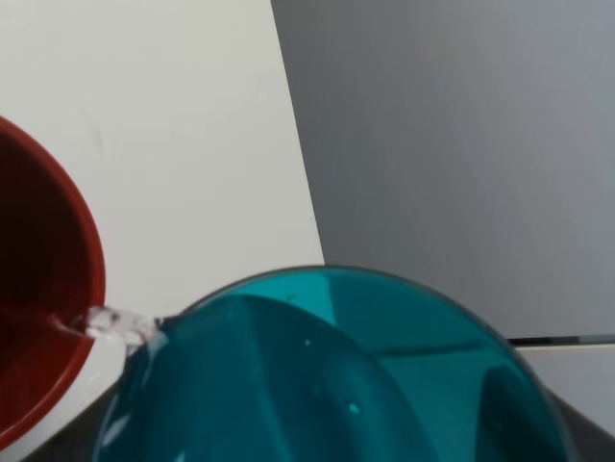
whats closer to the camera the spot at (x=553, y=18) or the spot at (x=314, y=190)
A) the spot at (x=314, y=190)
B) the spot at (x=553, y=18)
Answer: B) the spot at (x=553, y=18)
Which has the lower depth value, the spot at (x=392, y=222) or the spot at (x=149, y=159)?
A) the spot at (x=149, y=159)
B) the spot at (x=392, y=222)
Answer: A) the spot at (x=149, y=159)
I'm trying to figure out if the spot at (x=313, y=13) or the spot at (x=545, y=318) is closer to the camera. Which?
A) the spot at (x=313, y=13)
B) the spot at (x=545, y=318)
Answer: B) the spot at (x=545, y=318)
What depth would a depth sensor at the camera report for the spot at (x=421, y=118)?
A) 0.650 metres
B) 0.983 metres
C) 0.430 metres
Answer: C) 0.430 metres
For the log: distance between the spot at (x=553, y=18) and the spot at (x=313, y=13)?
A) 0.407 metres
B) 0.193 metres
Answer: B) 0.193 metres
